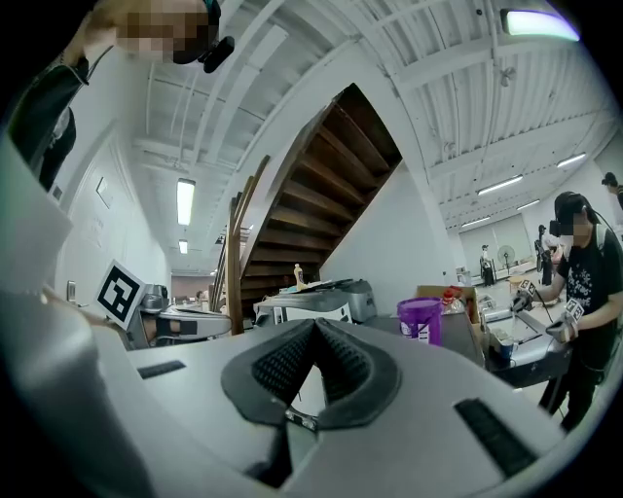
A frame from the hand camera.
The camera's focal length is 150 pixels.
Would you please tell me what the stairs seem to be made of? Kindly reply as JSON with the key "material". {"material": "wood"}
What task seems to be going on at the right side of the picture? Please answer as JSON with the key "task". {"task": "a person wearing a headset is using hand-held devices over a work surface"}
What's the distance from my viewpoint to the point at (203, 132)? 0.852 m
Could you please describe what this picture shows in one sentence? A fisheye view past a gripper's dark jaws shows a bright white indoor workspace with a staircase, cluttered work surfaces and several people, one of whom is wearing a headset and holding devices on the right.
Checking: how far is the point at (232, 257) from my camera right now? 1.659 m
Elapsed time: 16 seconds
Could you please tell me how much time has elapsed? The elapsed time is 16 seconds.
Which sits closer to the camera, the point at (224, 327) or the bucket near (421, 318), in this frame? The point at (224, 327)
